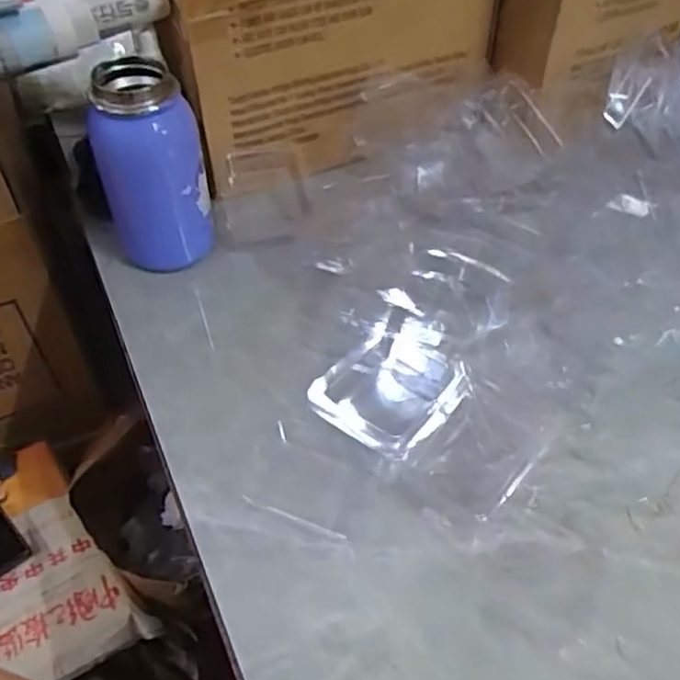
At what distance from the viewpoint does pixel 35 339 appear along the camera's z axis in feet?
2.355

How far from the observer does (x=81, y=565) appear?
26.36 inches

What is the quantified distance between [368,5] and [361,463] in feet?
1.231

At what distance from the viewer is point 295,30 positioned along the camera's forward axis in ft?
1.814

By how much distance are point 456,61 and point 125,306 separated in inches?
14.49

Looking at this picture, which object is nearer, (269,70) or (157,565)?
(269,70)

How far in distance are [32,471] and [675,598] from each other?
64.8 cm

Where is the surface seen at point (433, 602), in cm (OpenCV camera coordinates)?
(5.2, 14.6, 37.1)

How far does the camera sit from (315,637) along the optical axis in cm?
36.1

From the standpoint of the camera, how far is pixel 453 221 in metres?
0.592

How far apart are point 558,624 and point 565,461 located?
0.111 m

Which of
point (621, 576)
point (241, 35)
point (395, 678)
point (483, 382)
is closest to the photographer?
point (395, 678)

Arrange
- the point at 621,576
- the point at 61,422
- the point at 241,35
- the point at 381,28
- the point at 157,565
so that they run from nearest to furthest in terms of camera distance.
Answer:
1. the point at 621,576
2. the point at 241,35
3. the point at 381,28
4. the point at 157,565
5. the point at 61,422

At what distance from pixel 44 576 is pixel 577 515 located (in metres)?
0.518

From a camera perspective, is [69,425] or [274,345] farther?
[69,425]

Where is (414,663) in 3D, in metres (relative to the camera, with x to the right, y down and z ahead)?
(0.039, 0.170, 0.349)

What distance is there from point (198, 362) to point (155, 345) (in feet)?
0.129

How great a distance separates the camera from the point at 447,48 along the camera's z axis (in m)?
0.628

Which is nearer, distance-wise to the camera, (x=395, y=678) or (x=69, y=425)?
(x=395, y=678)

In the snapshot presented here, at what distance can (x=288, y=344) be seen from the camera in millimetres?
507

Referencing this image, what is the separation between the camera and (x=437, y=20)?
1.997ft

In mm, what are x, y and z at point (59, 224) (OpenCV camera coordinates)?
(-455, -185, 1140)

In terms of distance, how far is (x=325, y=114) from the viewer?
0.616 m
